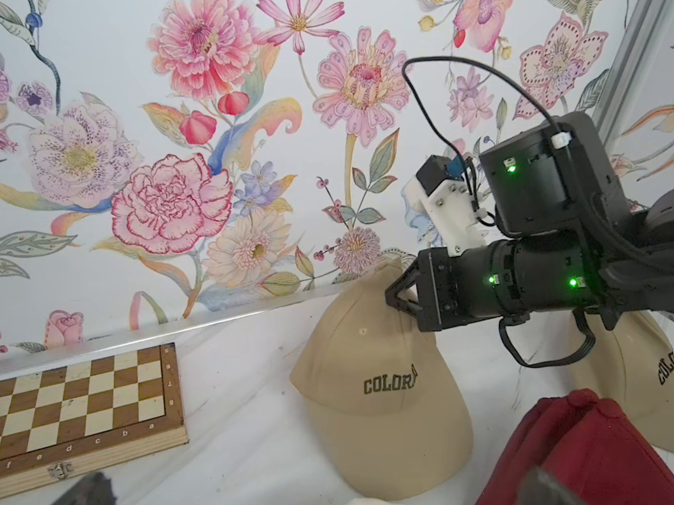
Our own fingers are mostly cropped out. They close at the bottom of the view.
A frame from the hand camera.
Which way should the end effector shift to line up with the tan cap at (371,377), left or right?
Right, that's it.
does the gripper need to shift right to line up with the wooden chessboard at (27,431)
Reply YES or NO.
NO.
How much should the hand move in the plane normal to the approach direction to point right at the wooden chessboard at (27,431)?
Move the gripper 29.1 cm left and 23.9 cm down.
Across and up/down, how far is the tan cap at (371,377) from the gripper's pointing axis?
The in-plane displacement from the gripper axis to the tan cap at (371,377) amounts to 5.4 cm right and 20.4 cm down.
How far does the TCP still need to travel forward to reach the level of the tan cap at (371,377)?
Around 26.8 cm to go.
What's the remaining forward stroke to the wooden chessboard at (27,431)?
It's 23.5 cm.
